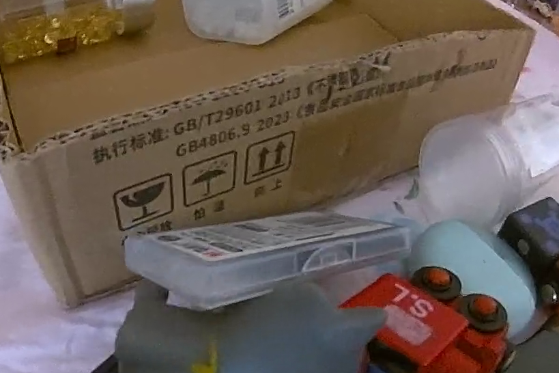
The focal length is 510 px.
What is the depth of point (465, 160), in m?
0.209
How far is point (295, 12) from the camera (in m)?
0.280
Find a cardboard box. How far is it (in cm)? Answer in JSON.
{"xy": [160, 129], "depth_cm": 14.5}
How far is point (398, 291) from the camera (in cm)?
16.3
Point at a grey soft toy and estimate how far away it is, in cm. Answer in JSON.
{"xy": [274, 363], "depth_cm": 12.5}
